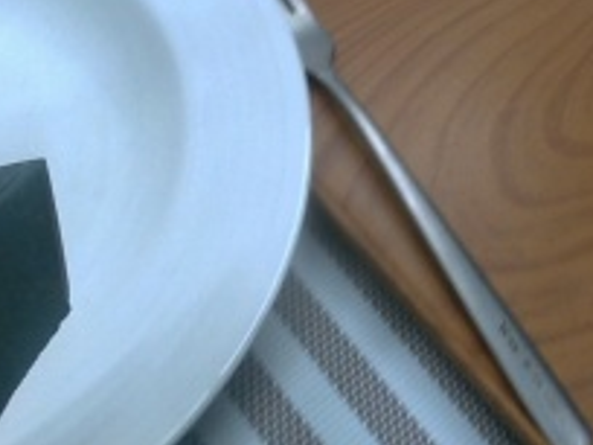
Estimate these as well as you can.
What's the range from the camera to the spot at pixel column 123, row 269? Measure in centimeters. I'd say 15.0 cm.
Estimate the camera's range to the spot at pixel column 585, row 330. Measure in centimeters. About 17.3 cm.
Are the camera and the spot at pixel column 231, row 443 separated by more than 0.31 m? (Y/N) N.
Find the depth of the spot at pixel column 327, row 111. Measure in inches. The spot at pixel column 327, row 111 sits about 7.7 in away.
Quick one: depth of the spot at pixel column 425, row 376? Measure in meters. Close to 0.165 m.
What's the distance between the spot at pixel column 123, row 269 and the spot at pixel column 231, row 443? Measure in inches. Roughly 1.9 in.
